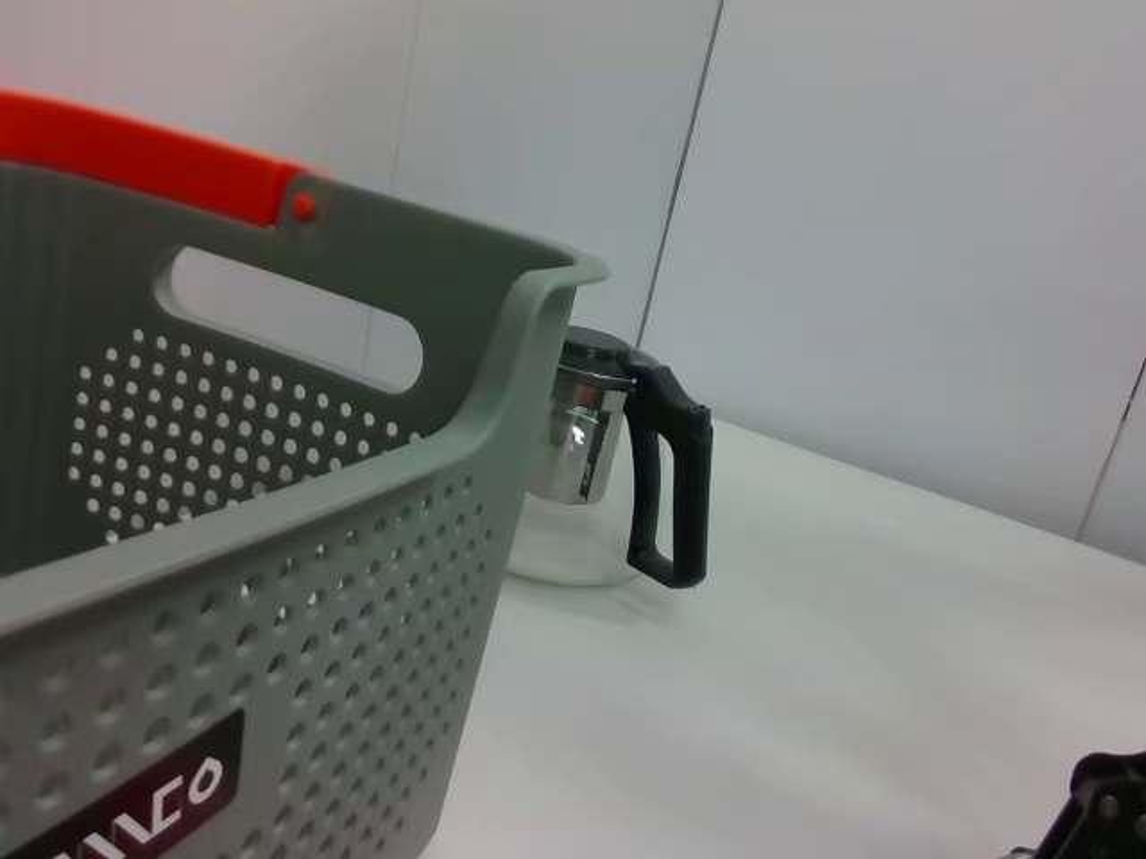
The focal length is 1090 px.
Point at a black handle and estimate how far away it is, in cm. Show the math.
Location: (658, 410)
Edges: (668, 369), (668, 586)
Span in pixels = 586 - 369 = 217 px
Actual span ≈ 10.8 cm
Distance = focal length * actual span / span in pixels = 1090 * 10.8 / 217 = 54.2 cm
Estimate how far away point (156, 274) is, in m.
0.396
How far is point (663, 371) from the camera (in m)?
0.541
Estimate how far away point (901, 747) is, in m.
0.486
